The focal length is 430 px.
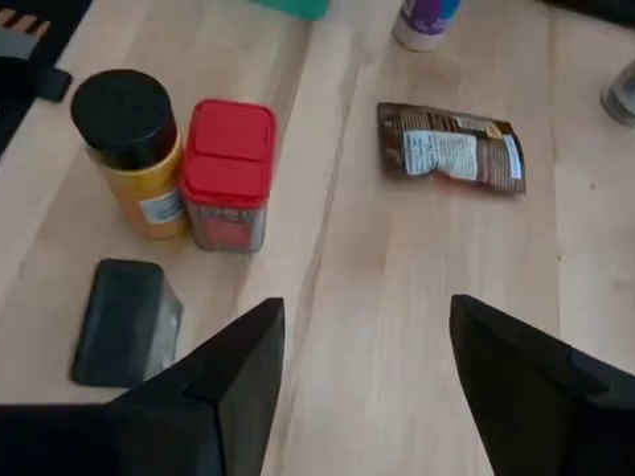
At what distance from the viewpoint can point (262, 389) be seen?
3.23 inches

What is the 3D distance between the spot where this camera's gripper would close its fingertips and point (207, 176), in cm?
14.6

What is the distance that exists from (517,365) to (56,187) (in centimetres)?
31.5

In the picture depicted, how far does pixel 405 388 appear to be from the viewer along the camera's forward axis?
0.283 m

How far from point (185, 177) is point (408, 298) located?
0.570 ft

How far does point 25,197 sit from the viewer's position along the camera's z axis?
11.42 inches

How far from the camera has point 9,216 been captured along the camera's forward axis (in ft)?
0.930

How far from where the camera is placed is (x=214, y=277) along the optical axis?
29.0 cm

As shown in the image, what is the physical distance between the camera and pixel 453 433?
0.277 meters

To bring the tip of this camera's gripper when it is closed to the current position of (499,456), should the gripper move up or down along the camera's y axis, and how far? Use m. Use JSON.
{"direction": "down", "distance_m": 0.023}

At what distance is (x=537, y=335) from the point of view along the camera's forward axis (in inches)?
3.21

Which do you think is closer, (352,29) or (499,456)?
(499,456)

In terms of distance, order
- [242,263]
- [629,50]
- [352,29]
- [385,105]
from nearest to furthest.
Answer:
[242,263] < [385,105] < [352,29] < [629,50]

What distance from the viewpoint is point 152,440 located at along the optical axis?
4.0 centimetres

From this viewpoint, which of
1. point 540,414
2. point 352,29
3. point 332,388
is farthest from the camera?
point 352,29

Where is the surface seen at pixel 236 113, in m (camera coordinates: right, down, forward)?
(-0.046, -0.071, 0.244)

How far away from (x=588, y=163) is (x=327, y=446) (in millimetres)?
333

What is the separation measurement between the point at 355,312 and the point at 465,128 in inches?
7.23

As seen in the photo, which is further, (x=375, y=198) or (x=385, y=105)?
(x=385, y=105)

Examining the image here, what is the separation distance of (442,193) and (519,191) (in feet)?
0.211

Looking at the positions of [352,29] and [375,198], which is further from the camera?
[352,29]

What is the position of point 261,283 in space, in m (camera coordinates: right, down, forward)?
(-0.038, 0.031, 0.294)

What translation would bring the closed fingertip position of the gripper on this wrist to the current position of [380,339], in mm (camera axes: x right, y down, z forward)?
(30, 50, 184)

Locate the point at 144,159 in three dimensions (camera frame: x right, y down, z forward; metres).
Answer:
(-0.083, -0.038, 0.208)

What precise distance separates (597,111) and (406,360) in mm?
320

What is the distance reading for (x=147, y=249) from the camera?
0.290m

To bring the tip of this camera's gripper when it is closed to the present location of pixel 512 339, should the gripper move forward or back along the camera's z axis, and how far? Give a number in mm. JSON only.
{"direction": "back", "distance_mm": 30}
